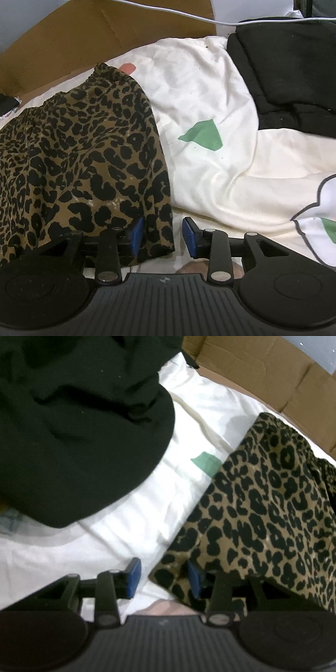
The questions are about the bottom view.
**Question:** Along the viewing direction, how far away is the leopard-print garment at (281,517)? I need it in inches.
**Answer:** about 7.8 inches

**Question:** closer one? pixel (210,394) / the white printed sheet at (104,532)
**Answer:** the white printed sheet at (104,532)

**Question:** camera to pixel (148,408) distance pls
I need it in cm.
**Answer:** about 19.2 centimetres

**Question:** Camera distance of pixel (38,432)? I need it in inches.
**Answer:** about 4.4 inches

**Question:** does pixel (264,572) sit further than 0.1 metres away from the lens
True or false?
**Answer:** true

